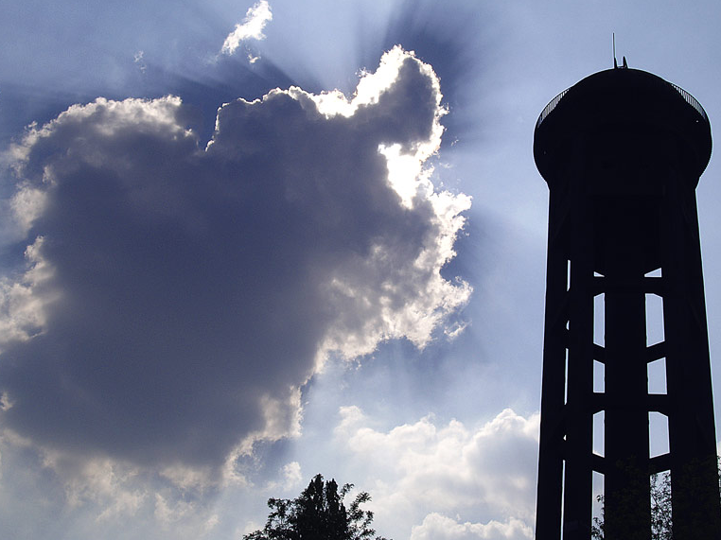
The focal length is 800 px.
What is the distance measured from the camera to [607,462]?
111 ft

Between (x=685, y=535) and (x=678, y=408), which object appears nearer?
(x=685, y=535)

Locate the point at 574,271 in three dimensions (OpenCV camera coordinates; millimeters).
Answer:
(9071, 79, 33491)

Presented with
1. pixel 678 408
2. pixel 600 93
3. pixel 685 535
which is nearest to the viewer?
pixel 685 535

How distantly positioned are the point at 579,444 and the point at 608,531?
398 cm

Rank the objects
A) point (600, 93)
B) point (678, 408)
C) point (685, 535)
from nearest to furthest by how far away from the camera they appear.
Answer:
point (685, 535), point (678, 408), point (600, 93)

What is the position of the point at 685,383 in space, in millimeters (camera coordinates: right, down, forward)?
(12541, 4381, 30465)

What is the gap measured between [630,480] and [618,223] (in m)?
11.5

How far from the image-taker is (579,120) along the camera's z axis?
3605 cm

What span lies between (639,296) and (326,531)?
18218mm

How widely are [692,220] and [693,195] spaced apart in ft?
5.81

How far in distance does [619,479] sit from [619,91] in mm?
17012

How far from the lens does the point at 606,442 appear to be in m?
34.5

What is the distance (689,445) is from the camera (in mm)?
29457

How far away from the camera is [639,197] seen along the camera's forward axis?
111 feet

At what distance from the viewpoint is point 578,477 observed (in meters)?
29.7

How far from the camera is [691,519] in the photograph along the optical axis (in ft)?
84.9

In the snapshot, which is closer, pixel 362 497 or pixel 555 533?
pixel 555 533

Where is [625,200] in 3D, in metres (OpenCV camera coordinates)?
(11.68, -3.08, 34.64)

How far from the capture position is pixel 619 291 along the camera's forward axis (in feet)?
117

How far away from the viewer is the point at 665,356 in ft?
109

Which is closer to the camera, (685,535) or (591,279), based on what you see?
(685,535)

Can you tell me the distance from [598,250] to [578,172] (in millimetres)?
4570
